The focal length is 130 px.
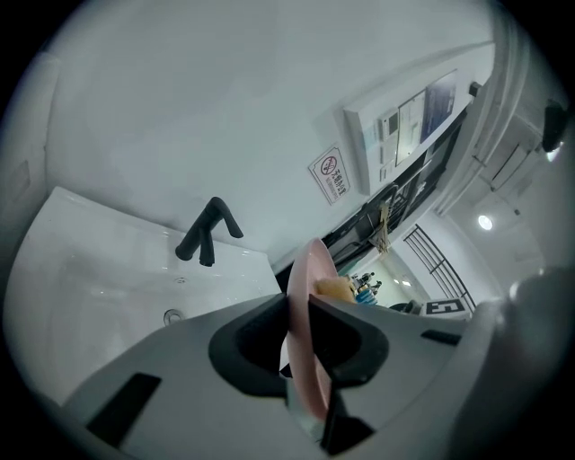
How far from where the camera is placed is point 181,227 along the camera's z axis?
0.318 m

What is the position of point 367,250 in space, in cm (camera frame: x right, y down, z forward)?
(55.8, 13.6, 87.0)

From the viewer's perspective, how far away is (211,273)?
0.342 m

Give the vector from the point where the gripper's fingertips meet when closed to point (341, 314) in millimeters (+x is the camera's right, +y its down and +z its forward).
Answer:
(23, -5, -42)

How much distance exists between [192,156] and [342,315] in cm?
33.8

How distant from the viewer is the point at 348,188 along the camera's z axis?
550 millimetres

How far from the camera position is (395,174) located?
56.2 centimetres

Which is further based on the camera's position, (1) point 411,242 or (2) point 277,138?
(1) point 411,242

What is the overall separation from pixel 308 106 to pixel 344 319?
38.2 centimetres

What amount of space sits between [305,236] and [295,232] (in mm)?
102

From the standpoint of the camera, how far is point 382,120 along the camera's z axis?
278 mm

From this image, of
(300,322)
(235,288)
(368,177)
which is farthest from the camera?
(368,177)

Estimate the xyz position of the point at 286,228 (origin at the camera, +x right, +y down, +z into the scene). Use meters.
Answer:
(-0.010, -0.009, 0.562)

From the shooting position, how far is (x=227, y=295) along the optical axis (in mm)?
373

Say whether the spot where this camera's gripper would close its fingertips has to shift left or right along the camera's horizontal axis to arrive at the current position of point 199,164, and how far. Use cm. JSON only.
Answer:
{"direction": "left", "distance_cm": 19.6}

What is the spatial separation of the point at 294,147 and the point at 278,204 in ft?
0.608

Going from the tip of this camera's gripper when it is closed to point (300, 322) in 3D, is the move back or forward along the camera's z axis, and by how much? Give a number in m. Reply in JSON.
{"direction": "back", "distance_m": 0.019}

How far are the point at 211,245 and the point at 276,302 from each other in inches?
8.29

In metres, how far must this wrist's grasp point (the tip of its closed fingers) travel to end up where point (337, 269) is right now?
0.904

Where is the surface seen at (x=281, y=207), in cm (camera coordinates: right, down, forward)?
(-2.4, -8.2, 45.8)

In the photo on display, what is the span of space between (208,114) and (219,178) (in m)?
0.140

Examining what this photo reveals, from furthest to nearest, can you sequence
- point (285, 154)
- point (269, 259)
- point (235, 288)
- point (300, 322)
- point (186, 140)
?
point (269, 259) → point (235, 288) → point (285, 154) → point (186, 140) → point (300, 322)

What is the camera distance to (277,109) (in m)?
0.227

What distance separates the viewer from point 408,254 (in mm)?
3887

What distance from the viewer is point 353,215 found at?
0.682 metres

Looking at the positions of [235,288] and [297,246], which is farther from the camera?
[297,246]
